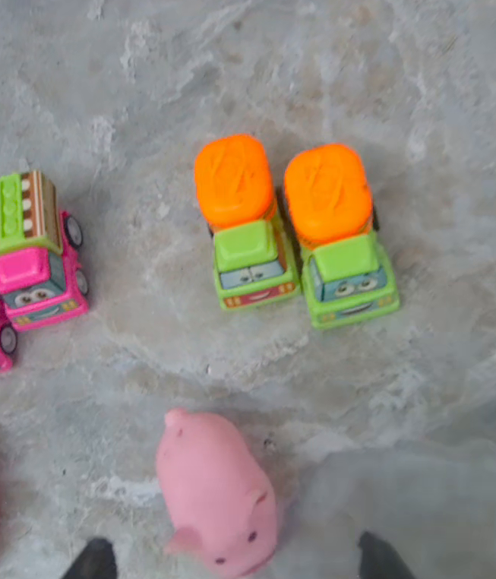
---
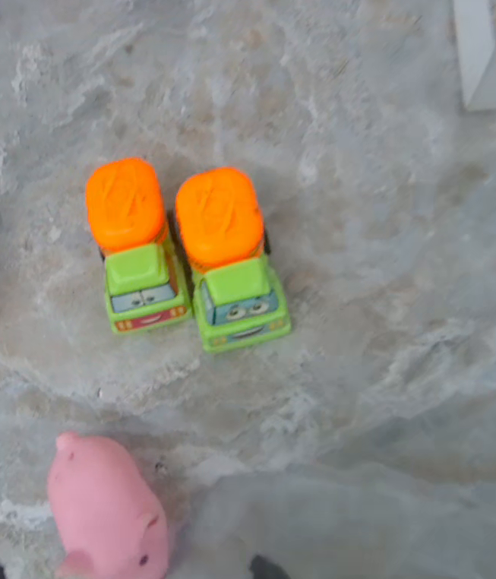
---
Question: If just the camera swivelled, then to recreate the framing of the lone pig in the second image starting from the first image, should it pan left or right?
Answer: right

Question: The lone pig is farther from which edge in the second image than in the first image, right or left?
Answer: right

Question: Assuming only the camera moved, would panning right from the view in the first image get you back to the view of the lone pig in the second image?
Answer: yes

